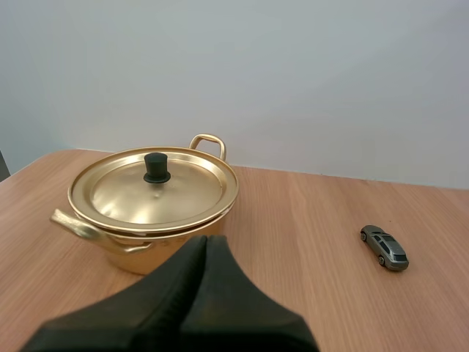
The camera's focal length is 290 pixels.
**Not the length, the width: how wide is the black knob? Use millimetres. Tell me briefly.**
The black knob is approximately 20 mm in width.

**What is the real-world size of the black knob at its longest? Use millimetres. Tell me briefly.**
The longest side of the black knob is approximately 30 mm.

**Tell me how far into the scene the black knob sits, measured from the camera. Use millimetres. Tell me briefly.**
Along the camera's viewing axis, the black knob is 282 mm out.

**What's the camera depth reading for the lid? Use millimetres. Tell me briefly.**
The range from the camera to the lid is 274 mm.

